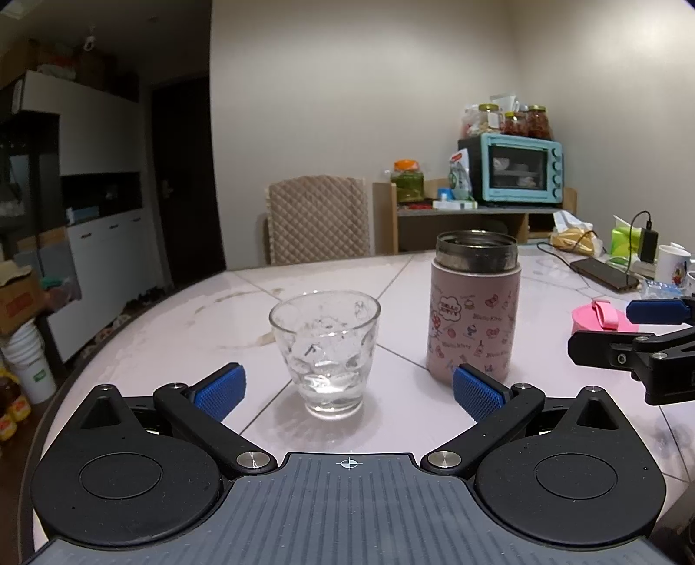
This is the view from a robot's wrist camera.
1. From the camera, how far is point (273,276)? I need it in inches. No need to be exact. Answer in a sentence.
I'd say 26 inches.
2. Work out how far point (462,193) is from the camera's viewpoint. I need it in inches. No need to be exact. Tell me briefly.
Around 52 inches.
3. Which object has the greater depth, the doorway @ (183,174) or point (484,197)? Answer in a sentence.
The doorway @ (183,174) is the more distant one.
4. Could you estimate how far point (594,340) is from the camera? I need it in inches. No need to be exact. Answer in a sentence.
That's 5 inches.
5. Looking at this photo, what's the depth of point (322,366)? I need it in inches. No need to be exact. Answer in a sentence.
Its depth is about 9 inches.
6. how far away is point (273,276) from the doorway @ (183,174)
I need it in inches. No need to be exact. Tell me briefly.
approx 106 inches
7. What is the distance between the camera and point (145,220)? I need it in inches. No need to be exact. Answer in a sentence.
The camera is 102 inches from point (145,220).
